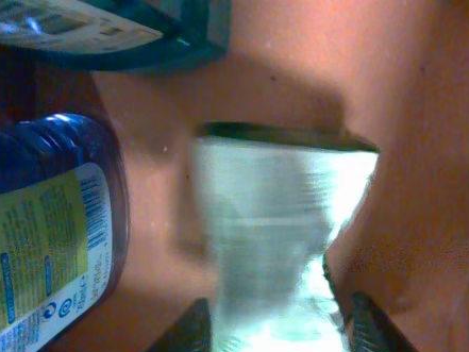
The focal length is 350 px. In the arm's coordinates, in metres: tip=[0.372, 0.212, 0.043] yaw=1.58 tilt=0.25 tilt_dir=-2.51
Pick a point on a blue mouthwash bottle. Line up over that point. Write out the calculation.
Blue mouthwash bottle: pixel (30, 201)
Where the gripper would land: (284, 247)
Error right in the image ≈ -0.068 m
Error up in the image ≈ 0.030 m
Image right, in the arm's axes = (cos(yaw), sin(yaw)) = (cos(1.58), sin(1.58)) = (-0.009, 1.000)
Image up, in the arm's axes = (-sin(yaw), cos(yaw)) = (-1.000, -0.009)
Move = error right · image right + error up · image up = -0.068 · (-0.009, 1.000) + 0.030 · (-1.000, -0.009) = (-0.029, -0.068) m
Target = tip + move = (0.372, 0.212) + (-0.029, -0.068) = (0.343, 0.144) m
Length of the move = √((-0.029)² + (-0.068)²) = 0.074 m
Already lined up (within 0.02 m)? 0.074 ≥ 0.02, so no
